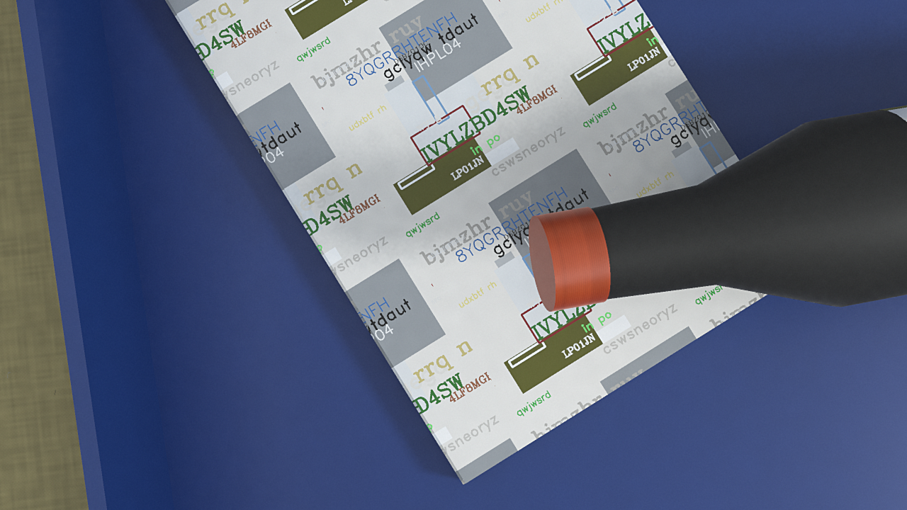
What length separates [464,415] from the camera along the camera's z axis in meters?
0.393

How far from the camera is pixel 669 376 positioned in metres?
0.405

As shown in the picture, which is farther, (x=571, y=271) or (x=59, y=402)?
(x=59, y=402)

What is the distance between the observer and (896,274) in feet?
1.116

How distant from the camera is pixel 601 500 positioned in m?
0.403

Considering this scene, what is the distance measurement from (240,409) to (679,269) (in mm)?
167

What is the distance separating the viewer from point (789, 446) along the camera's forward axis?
40.4 centimetres

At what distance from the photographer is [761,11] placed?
1.354ft

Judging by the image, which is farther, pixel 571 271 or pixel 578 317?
pixel 578 317

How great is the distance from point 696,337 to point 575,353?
4.3 centimetres

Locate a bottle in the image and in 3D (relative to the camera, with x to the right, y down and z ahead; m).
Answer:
[749,225], at (0.088, -0.009, 0.337)

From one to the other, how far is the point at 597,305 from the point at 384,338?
0.076 meters

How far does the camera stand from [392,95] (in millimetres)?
399

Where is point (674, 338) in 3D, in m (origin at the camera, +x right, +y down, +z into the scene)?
(0.077, 0.029, 0.394)

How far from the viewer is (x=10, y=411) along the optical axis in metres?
0.409

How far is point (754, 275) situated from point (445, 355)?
11.1 centimetres

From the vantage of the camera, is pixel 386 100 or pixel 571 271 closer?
pixel 571 271

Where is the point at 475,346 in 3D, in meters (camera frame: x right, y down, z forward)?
(0.008, 0.032, 0.394)
